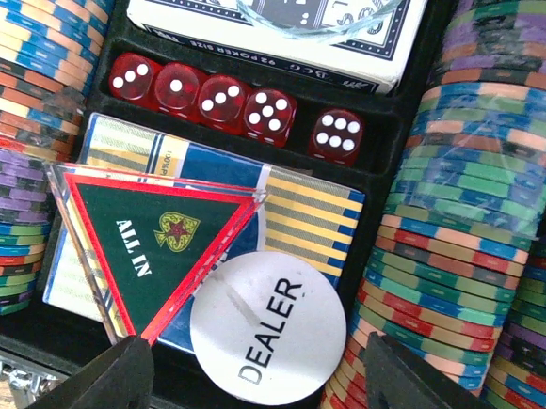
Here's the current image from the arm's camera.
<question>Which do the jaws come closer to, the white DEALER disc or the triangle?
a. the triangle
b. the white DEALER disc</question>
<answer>b</answer>
